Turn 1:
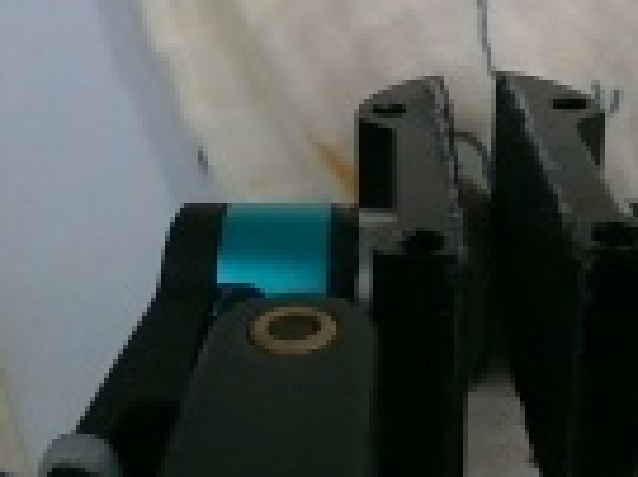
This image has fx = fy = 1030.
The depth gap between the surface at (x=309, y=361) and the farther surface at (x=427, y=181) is 0.8 inches.
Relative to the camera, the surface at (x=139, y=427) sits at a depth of 2.9 inches.
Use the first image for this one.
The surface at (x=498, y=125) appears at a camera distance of 4.0 inches.
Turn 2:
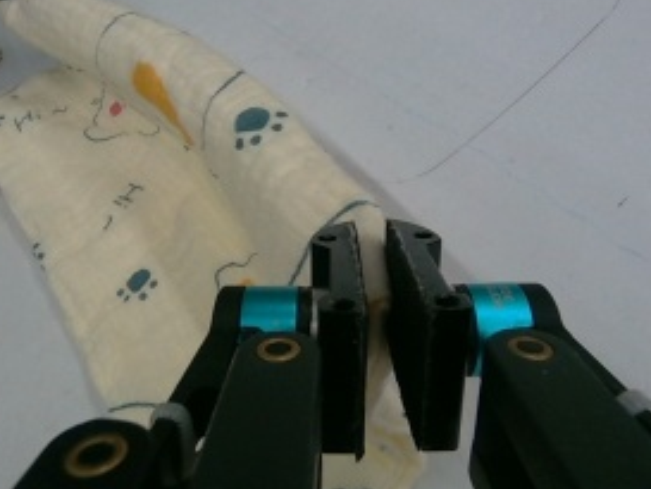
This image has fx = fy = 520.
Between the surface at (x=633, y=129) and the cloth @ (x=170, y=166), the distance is 6.9 inches.
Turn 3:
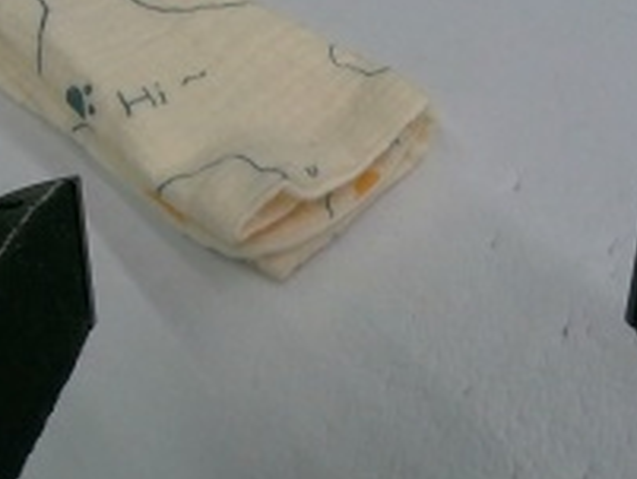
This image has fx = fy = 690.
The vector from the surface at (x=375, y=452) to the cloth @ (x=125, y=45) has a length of 5.0 inches.
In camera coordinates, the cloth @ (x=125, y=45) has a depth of 7.6 inches.
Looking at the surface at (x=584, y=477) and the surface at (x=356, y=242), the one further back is the surface at (x=356, y=242).
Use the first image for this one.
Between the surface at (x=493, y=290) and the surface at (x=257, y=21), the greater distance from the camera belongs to the surface at (x=257, y=21).
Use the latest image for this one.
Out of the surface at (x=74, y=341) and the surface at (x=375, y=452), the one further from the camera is the surface at (x=375, y=452).
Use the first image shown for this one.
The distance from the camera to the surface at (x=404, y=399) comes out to 3.1 inches.
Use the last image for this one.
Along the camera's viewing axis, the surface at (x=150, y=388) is 6.5 inches out.
